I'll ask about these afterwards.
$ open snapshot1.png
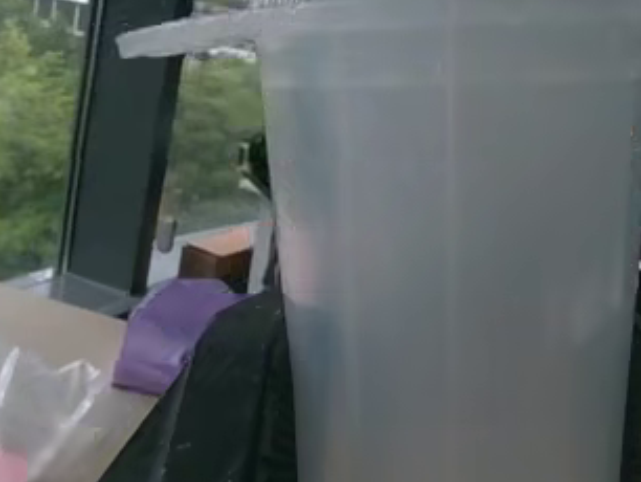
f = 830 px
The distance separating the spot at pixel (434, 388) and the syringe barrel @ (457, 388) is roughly 2 mm.
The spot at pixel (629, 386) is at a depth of 79 mm.
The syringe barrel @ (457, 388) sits 72 mm from the camera.
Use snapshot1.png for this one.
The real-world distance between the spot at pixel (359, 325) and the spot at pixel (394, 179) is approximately 14 mm.
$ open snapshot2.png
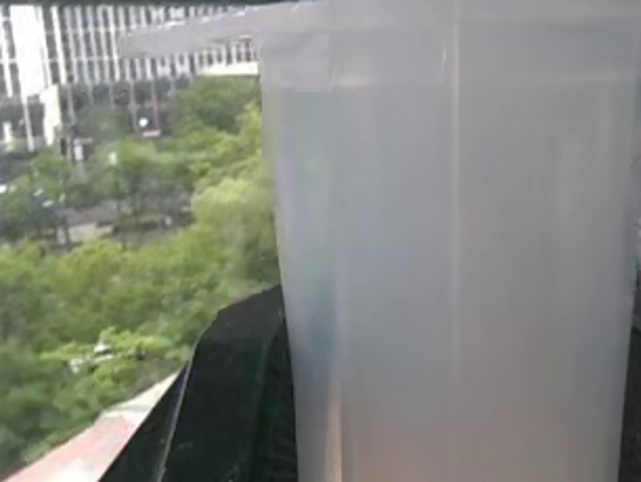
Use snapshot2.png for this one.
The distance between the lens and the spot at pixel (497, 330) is 71 mm.
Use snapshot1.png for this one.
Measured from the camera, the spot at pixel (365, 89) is 68 mm away.
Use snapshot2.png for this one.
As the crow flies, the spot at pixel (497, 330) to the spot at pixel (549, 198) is 12 mm.
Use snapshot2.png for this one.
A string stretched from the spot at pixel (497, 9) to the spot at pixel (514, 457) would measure 39 mm.
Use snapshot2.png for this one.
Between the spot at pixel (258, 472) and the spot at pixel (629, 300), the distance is 37 mm.
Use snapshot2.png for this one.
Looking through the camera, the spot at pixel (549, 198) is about 69 mm away.
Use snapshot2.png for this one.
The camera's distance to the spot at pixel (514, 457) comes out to 75 mm.
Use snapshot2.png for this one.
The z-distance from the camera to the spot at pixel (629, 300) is 76 mm.
